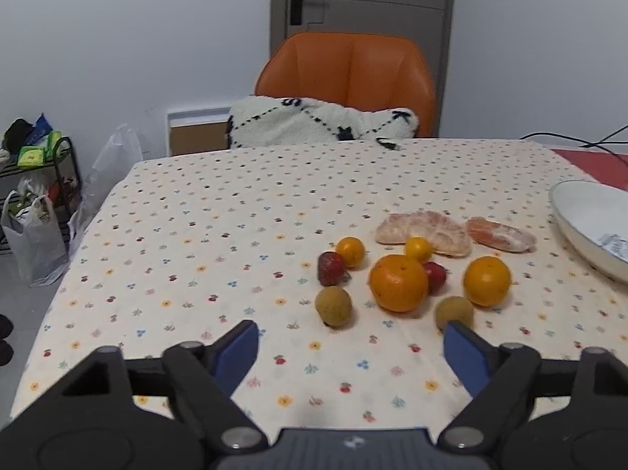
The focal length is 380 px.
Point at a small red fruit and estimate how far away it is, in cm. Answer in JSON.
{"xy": [435, 272], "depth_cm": 28.5}
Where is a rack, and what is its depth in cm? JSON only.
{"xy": [66, 205], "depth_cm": 136.5}
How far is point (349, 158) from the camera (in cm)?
52.4
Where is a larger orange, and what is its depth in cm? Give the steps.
Location: (398, 281)
Edge pixels: (369, 283), (427, 283)
Size in pixels = 427 - 369 = 58 px
Physical size: about 4.1 cm
Depth = focal length * physical size / size in pixels = 380 * 4.1 / 58 = 26.9 cm
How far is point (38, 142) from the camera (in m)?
1.247
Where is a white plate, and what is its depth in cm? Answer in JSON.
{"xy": [617, 230], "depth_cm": 38.5}
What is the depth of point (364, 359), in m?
0.235
